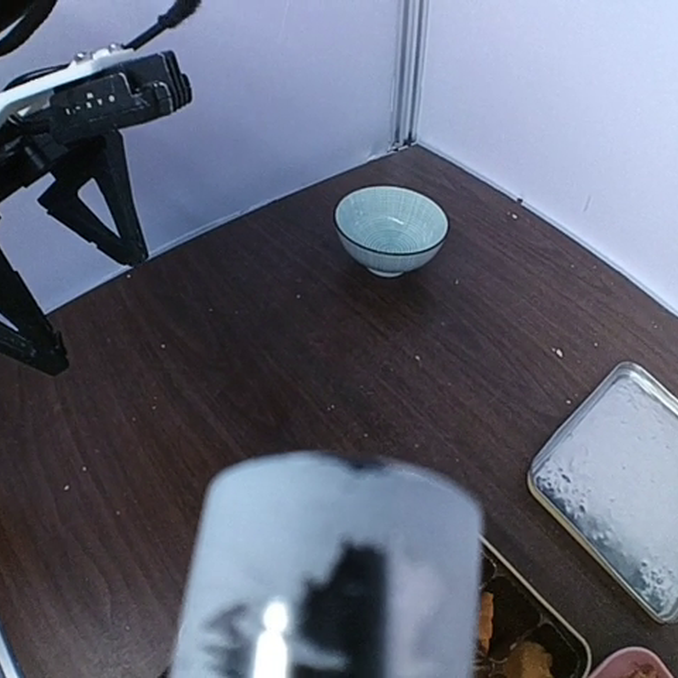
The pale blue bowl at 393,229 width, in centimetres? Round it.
11
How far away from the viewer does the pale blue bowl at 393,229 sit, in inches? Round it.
20
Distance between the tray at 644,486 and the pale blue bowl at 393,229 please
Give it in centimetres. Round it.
35
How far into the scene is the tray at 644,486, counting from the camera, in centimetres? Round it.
32
